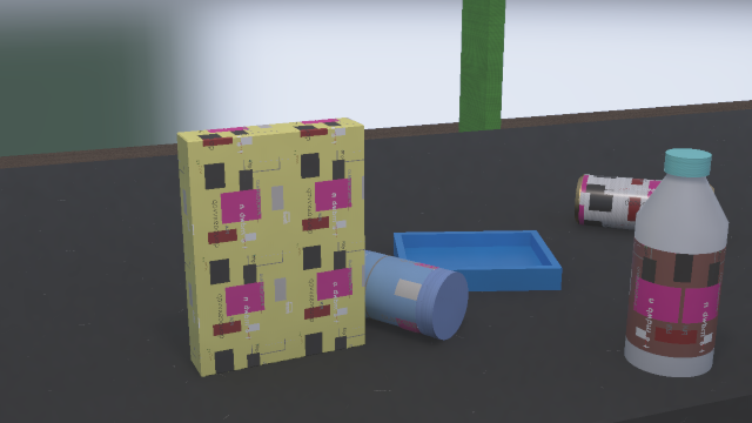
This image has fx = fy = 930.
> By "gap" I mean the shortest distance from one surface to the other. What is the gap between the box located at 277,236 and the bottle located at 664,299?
roughly 7.6 inches
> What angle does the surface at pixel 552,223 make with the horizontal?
roughly 0°
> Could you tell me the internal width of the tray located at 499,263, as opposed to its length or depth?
roughly 3.6 inches
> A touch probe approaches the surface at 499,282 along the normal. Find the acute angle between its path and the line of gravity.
roughly 90°
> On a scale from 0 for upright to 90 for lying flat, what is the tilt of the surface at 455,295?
roughly 0°
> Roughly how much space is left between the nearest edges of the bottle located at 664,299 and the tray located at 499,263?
roughly 4.4 inches
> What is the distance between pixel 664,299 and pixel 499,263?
roughly 9.0 inches
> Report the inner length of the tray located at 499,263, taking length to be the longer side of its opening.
roughly 4.9 inches
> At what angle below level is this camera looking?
roughly 17°
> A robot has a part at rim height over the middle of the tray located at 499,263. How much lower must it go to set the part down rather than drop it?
roughly 0.5 inches
